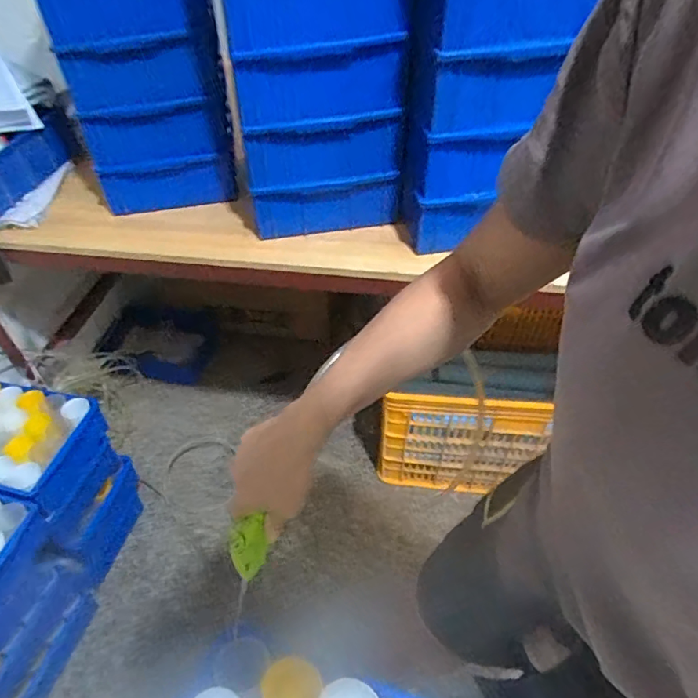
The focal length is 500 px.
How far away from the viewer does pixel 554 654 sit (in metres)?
0.353

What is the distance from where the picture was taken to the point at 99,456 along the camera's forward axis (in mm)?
1159

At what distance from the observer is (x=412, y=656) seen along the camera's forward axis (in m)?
1.156

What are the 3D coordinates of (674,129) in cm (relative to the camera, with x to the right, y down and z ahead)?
(13.4, -9.0, 23.7)

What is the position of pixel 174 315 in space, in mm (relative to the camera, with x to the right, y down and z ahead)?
(-647, -110, 1775)

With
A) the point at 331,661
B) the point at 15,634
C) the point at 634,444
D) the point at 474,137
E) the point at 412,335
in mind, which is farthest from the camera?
the point at 331,661

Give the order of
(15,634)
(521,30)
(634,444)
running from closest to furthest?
(634,444), (521,30), (15,634)

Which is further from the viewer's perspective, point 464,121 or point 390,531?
point 390,531

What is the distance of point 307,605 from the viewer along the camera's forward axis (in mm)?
1224

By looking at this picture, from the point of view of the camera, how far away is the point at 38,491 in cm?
97.6

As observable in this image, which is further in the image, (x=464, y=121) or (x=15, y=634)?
(x=15, y=634)

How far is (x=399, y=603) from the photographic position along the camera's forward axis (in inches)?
48.93

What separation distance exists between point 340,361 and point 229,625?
1.060m

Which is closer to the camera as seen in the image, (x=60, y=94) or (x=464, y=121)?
(x=464, y=121)

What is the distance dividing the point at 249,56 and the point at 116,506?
1076 mm

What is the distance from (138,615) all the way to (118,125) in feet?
3.669

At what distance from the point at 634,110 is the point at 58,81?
1.350 m

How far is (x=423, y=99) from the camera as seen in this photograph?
2.828 ft

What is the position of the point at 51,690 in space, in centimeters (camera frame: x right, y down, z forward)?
(-70.1, 80.5, 102.3)

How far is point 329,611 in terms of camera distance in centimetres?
121.9

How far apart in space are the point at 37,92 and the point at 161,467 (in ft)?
3.329

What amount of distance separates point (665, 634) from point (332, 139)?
2.638ft

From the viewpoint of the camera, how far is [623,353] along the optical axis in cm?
24.4
